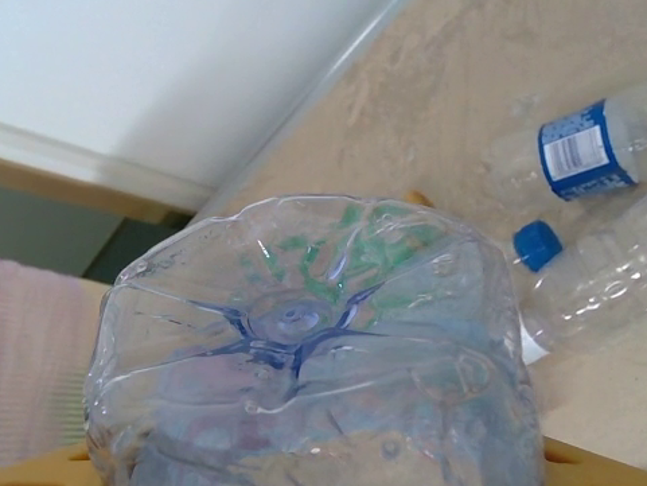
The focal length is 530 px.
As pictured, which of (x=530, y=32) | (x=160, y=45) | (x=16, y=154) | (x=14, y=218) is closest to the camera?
(x=530, y=32)

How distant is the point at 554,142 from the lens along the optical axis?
0.331 meters

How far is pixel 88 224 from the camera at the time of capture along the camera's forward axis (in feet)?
9.933

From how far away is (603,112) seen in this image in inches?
12.46

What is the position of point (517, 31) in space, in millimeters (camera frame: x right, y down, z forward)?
(159, -173, 440)

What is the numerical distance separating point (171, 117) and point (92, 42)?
0.145 m

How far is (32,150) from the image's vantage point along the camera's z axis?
28.59 inches

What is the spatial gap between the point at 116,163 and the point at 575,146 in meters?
0.654

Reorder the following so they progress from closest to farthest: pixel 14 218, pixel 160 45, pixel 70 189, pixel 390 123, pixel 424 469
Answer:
pixel 424 469, pixel 390 123, pixel 160 45, pixel 70 189, pixel 14 218

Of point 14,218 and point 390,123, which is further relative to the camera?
point 14,218

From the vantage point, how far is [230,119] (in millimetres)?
758

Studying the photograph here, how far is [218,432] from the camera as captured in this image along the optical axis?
6.9cm

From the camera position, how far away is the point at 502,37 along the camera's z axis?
0.449 meters

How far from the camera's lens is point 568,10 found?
409 millimetres

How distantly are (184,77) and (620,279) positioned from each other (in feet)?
1.867

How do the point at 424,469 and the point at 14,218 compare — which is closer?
the point at 424,469

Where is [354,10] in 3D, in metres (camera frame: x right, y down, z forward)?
(0.037, -0.282, 0.654)

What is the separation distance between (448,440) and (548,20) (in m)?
0.438

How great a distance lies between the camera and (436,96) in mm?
491

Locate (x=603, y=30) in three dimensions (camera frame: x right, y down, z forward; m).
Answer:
(0.201, -0.152, 0.384)

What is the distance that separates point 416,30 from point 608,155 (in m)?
0.281

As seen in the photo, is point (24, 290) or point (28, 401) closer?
point (28, 401)

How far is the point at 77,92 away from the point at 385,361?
2.301 ft
